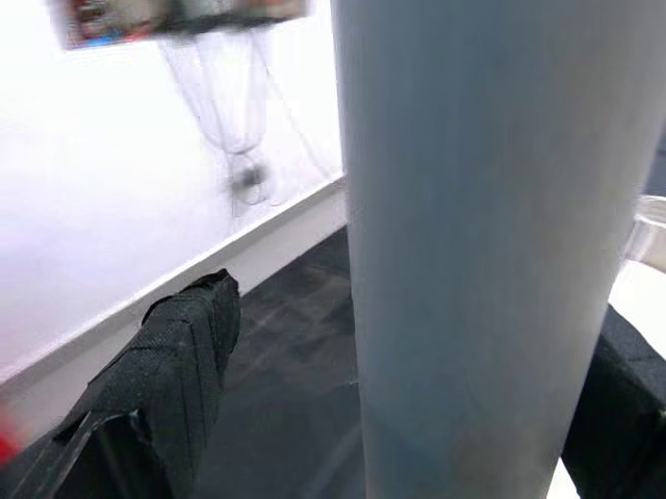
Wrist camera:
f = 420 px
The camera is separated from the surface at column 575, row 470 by 0.070 metres.
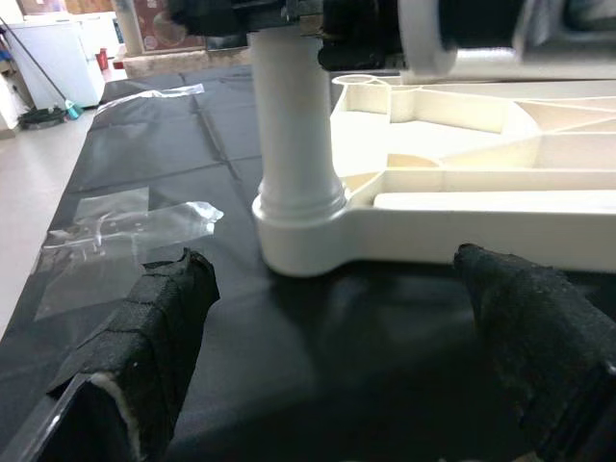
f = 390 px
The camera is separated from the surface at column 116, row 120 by 0.530 metres.
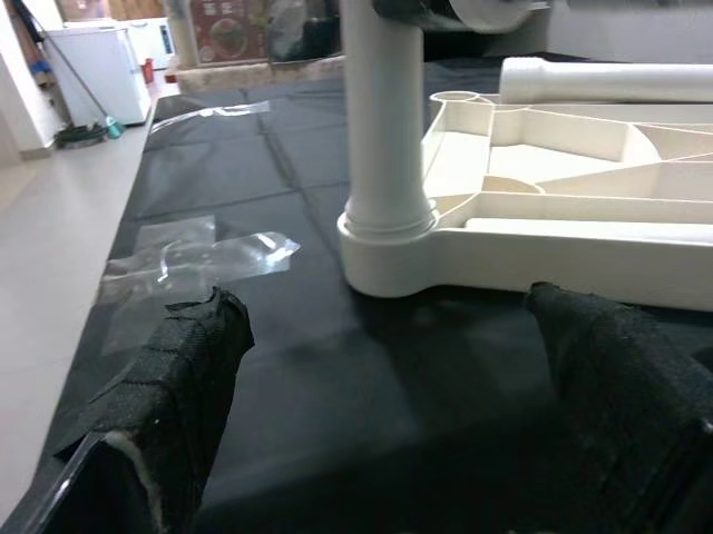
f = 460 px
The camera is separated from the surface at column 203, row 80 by 1.122 metres.
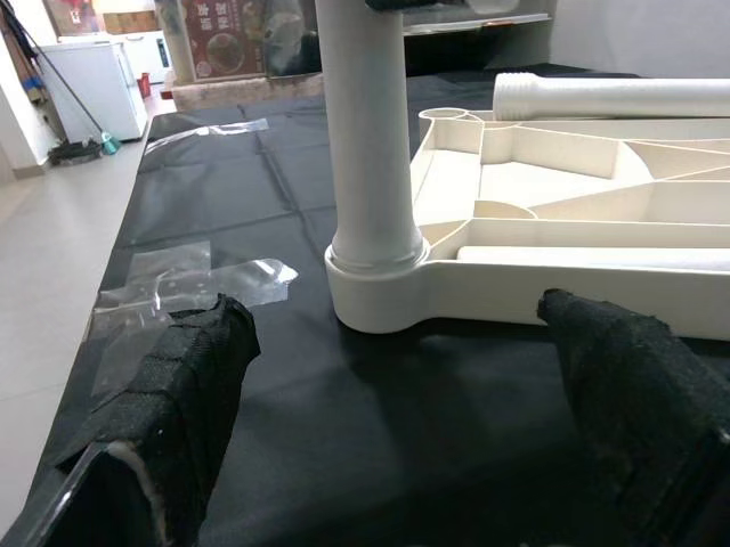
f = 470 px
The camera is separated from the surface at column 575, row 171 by 0.409 metres.
